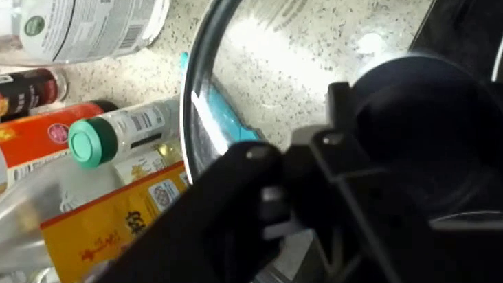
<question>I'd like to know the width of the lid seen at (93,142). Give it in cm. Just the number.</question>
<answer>4.0</answer>
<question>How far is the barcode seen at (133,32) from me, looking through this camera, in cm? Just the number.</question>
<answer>47.5</answer>
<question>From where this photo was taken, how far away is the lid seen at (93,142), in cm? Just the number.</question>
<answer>40.5</answer>
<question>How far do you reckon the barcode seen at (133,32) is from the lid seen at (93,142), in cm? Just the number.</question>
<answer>11.7</answer>
